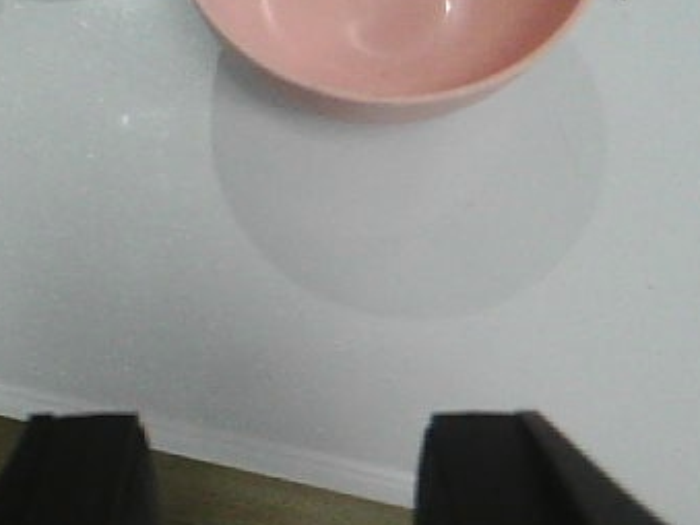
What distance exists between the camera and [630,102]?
36.5cm

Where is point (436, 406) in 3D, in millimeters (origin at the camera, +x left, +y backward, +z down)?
(-27, -327, 45)

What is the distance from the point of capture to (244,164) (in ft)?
1.135

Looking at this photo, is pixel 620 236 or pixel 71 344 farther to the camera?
pixel 620 236

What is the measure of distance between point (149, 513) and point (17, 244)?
0.798 ft

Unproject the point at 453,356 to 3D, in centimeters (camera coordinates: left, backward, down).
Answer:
(-3.3, -33.2, 3.0)

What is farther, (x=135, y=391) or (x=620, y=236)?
(x=620, y=236)

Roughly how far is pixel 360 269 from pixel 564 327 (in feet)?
0.224

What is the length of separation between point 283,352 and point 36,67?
134 mm

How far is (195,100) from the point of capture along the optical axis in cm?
35.2

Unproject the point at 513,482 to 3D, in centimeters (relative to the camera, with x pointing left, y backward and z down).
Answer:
(-1.5, -9.8, 2.1)

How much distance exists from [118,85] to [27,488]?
275mm

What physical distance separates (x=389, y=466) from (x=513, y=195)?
0.101 meters

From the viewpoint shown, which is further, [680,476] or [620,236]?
[620,236]

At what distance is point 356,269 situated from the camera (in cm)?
33.8

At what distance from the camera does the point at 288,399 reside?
0.323 metres

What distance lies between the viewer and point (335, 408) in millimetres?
324

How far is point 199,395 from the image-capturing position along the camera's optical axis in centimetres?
32.1

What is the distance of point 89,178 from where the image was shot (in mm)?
339

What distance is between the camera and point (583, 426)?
33.0cm

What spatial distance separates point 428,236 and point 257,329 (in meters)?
0.066
